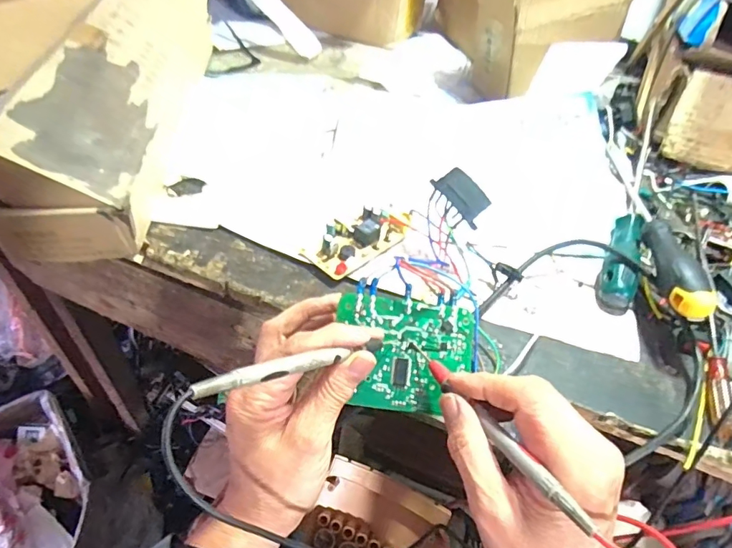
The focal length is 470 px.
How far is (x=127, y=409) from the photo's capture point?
0.940 meters

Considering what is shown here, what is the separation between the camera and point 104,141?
0.383m

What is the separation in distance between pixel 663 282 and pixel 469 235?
15.6 centimetres

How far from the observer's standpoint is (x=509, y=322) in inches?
14.45

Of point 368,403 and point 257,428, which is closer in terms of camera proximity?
point 257,428

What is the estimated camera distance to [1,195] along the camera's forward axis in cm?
34.6

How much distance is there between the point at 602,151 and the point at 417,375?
32.1 centimetres

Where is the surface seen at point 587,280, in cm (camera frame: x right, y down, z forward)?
(19.3, 0.5, 41.0)

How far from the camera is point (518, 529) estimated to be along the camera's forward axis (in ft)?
0.775

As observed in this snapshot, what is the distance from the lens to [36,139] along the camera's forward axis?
1.126ft

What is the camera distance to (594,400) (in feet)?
1.079

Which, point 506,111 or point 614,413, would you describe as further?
point 506,111

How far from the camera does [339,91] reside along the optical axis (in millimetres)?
614

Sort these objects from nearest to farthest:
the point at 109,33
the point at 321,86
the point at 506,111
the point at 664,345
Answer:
1. the point at 664,345
2. the point at 109,33
3. the point at 506,111
4. the point at 321,86

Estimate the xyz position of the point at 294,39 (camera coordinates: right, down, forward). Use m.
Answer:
(-0.100, -0.329, 0.658)

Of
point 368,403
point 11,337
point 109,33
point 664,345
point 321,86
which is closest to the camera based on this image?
point 368,403

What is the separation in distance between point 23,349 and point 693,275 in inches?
48.88

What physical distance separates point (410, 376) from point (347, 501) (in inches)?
5.71

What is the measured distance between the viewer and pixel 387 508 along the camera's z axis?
15.24 inches

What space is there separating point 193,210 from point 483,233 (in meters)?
0.274

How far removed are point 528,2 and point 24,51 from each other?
54.2 cm

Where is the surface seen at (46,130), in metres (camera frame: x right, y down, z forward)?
(-0.240, -0.108, 0.353)
